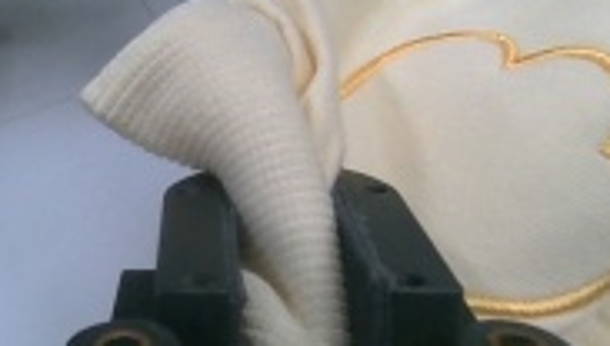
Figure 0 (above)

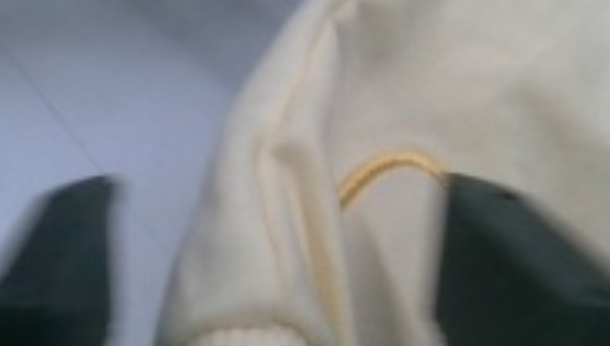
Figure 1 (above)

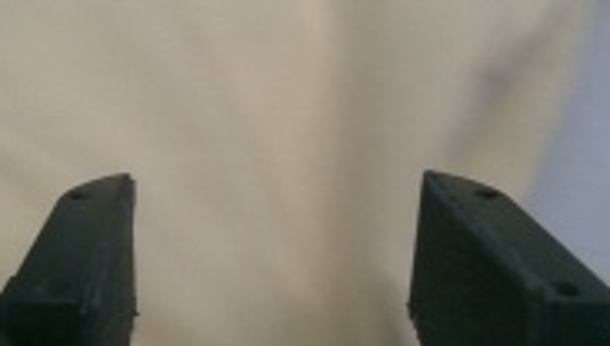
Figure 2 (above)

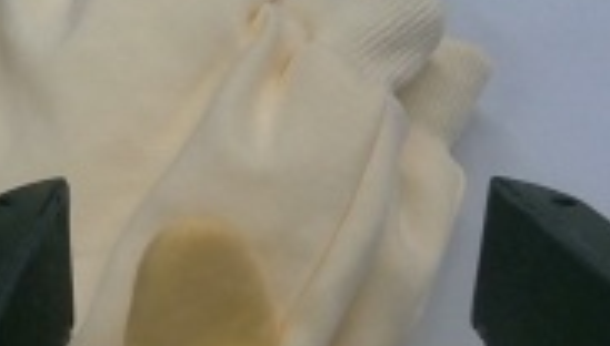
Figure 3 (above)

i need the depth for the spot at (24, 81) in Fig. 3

~14.6 centimeters

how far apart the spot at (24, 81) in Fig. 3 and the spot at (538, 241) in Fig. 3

~10.7 centimeters

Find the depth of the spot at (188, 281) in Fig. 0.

~7.7 centimeters

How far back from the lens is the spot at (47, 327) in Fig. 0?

~18.7 centimeters

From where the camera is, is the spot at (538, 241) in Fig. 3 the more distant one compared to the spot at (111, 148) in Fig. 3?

No

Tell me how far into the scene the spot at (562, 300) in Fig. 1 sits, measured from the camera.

~7.4 centimeters

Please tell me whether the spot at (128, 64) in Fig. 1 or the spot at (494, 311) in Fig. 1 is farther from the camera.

The spot at (128, 64) in Fig. 1

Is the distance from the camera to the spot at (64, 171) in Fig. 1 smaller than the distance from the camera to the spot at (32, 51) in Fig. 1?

Yes

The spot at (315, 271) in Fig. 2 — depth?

~17.0 centimeters

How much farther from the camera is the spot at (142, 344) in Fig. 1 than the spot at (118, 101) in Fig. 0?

8.8 centimeters

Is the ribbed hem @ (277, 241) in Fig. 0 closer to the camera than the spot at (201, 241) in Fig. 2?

Yes

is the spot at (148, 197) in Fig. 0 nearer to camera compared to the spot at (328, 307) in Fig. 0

No

